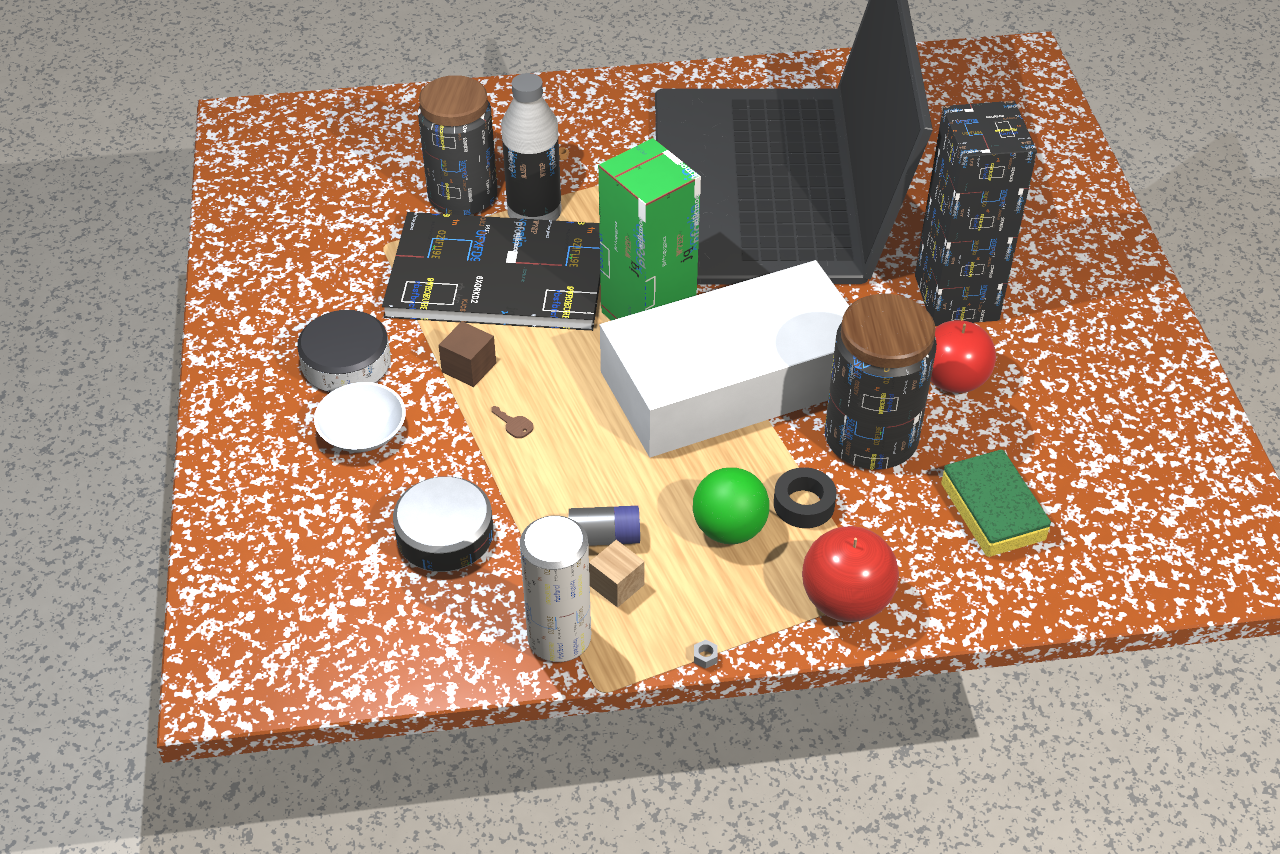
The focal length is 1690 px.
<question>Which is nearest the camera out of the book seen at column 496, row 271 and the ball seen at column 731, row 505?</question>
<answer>The ball.</answer>
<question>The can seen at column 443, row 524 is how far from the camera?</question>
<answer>Approx. 1.45 meters.</answer>
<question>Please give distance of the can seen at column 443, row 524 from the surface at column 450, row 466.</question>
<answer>Approx. 0.10 meters.</answer>
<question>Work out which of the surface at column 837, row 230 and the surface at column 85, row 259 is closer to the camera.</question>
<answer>The surface at column 837, row 230.</answer>
